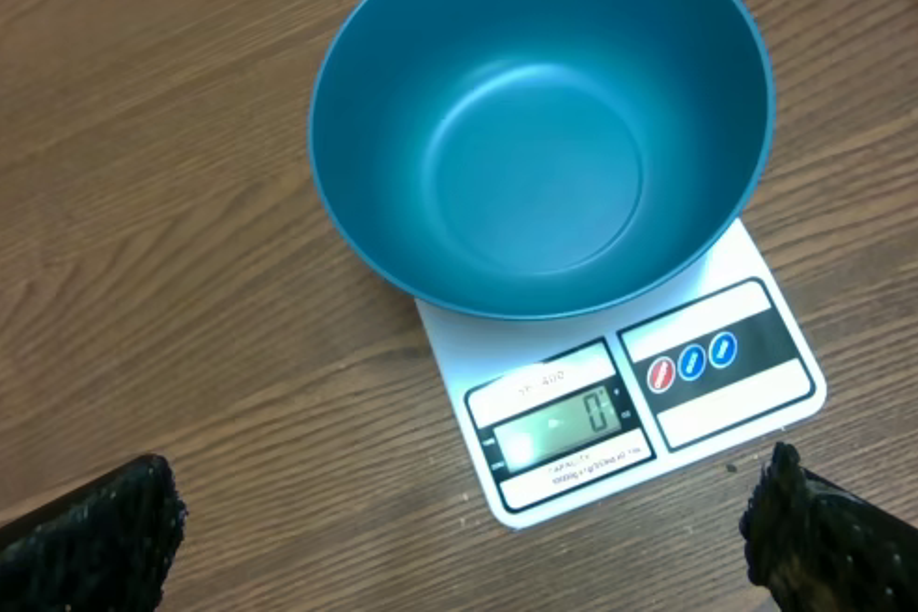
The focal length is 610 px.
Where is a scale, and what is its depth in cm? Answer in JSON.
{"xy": [599, 398], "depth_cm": 26.4}
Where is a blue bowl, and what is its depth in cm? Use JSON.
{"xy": [545, 97], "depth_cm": 29.1}
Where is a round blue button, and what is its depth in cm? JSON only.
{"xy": [724, 347], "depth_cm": 26.3}
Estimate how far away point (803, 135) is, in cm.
30.8
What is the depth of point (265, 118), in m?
0.363
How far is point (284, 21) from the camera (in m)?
0.386
